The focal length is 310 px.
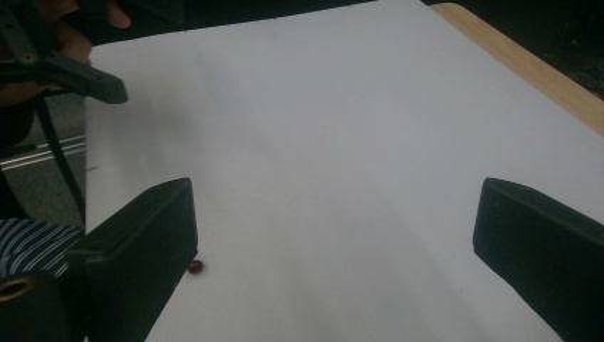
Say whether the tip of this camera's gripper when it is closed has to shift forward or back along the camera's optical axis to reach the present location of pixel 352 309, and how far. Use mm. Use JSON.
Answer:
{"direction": "forward", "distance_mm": 102}

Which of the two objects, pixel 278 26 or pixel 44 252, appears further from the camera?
pixel 278 26

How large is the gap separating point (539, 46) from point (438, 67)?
1.652 m

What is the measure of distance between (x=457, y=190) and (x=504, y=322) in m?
0.110

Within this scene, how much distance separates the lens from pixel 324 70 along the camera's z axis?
0.382 meters

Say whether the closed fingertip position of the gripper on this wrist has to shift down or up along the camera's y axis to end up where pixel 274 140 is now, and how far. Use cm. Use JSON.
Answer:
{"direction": "up", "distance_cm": 3.9}

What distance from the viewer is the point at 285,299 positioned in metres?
0.216

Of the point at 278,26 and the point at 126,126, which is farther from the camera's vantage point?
the point at 278,26

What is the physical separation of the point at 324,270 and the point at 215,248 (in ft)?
0.276

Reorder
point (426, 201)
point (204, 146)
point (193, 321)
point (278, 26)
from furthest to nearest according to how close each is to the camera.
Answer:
1. point (278, 26)
2. point (204, 146)
3. point (426, 201)
4. point (193, 321)

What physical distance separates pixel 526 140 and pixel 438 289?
8.00 inches

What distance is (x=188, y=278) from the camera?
0.727 ft

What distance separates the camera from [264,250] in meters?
0.238

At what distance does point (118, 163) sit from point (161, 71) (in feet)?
0.453

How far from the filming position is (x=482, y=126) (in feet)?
1.085

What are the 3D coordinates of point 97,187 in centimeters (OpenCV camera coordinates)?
(-17.5, 1.3, 26.4)

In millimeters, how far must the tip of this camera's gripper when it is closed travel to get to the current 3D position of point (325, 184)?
166

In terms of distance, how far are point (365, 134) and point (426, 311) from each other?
0.172m

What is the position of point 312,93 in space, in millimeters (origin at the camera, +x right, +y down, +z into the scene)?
(14, -90, 354)

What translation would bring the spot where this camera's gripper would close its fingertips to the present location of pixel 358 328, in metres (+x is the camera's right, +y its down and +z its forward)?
(0.030, 0.097, 0.095)

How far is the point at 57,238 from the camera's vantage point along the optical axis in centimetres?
30.9

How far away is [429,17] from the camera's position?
47.7 centimetres

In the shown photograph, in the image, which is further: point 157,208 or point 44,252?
point 44,252

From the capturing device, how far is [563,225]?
67 millimetres

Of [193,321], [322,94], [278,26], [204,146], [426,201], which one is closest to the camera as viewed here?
[193,321]

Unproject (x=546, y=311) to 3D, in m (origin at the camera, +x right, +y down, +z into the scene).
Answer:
(0.058, 0.033, 0.072)

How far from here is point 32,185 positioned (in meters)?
1.030
